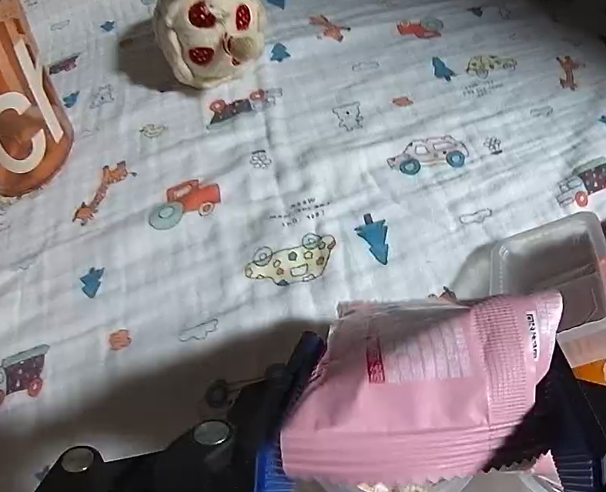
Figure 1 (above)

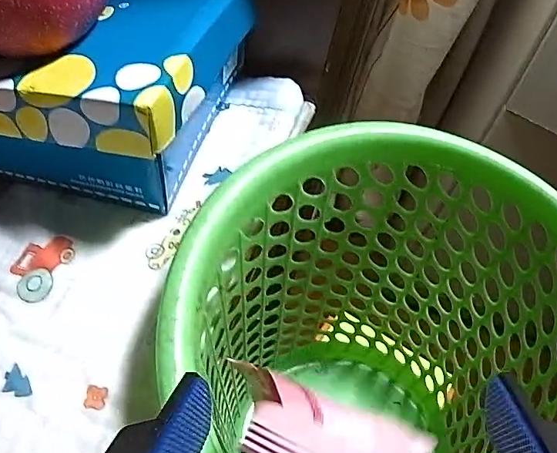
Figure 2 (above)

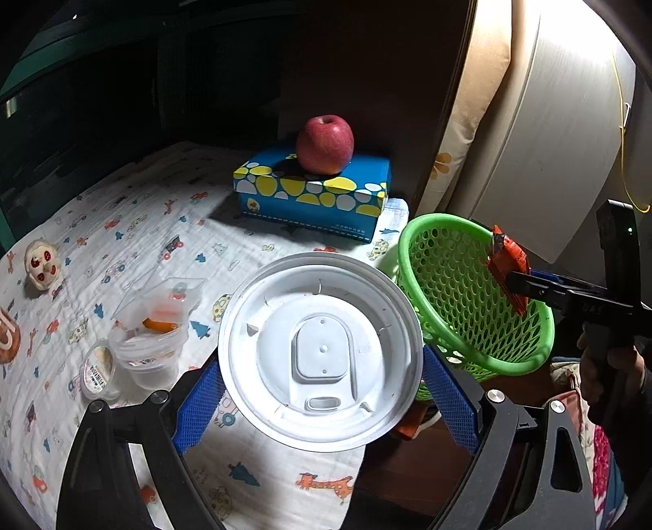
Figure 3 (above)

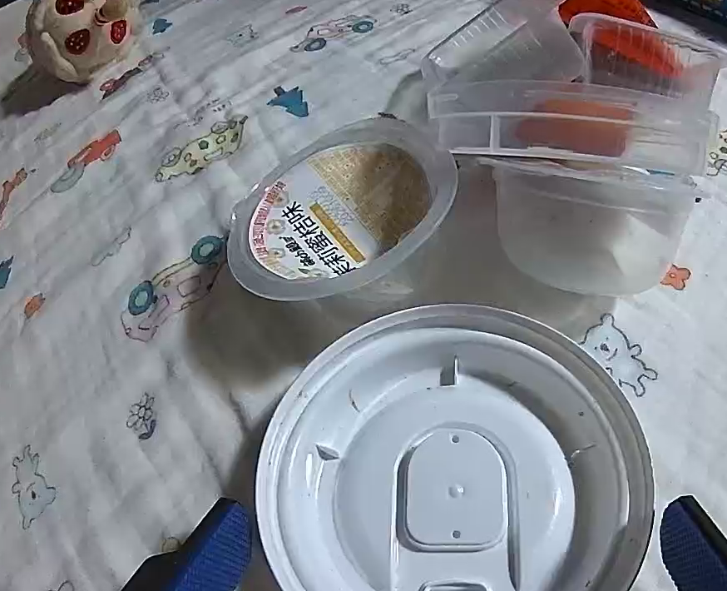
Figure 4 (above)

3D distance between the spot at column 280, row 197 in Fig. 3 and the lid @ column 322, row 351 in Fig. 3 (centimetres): 27.9
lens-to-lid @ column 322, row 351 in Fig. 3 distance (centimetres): 11.0
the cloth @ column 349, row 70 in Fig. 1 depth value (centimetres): 34.2
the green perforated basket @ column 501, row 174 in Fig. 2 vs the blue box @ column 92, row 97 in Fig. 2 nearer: blue box
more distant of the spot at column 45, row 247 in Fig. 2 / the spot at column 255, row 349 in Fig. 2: spot at column 255, row 349 in Fig. 2
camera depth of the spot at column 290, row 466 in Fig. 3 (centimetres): 17.1
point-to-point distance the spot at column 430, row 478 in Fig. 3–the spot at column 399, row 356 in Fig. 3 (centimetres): 84.1
